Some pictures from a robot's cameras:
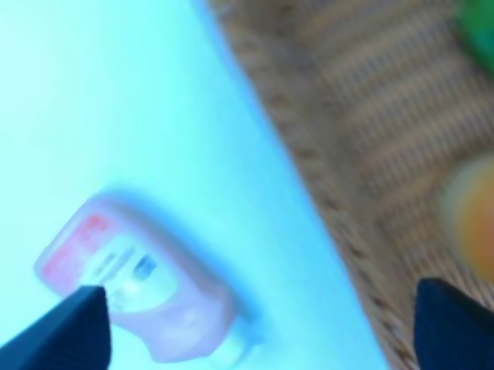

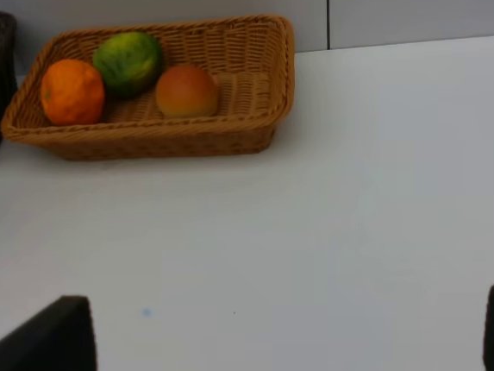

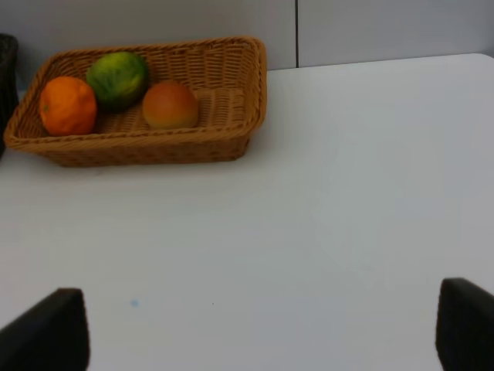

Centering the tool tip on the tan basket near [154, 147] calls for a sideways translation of ten centimetres to the left.
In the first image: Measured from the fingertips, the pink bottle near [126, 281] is thirteen centimetres away.
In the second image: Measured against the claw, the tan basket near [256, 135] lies left.
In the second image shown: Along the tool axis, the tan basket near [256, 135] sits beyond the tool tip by forty centimetres.
